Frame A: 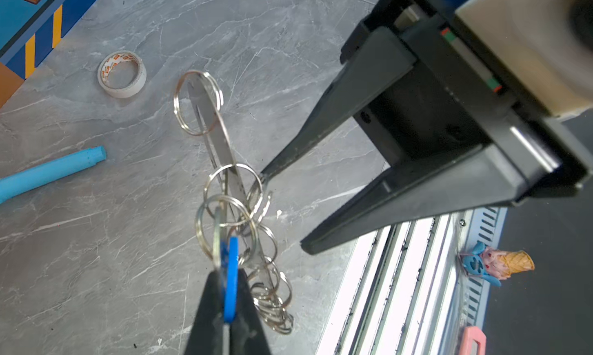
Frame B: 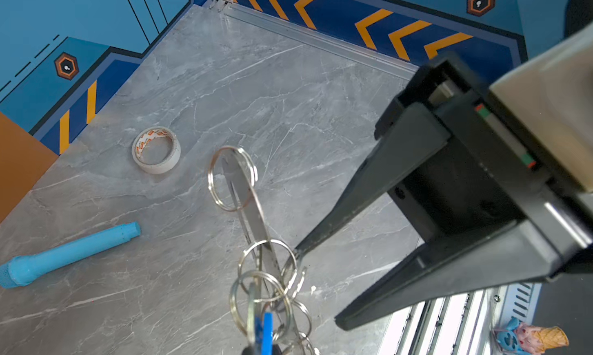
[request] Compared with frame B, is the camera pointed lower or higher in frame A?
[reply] lower
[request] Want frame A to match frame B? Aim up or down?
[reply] up
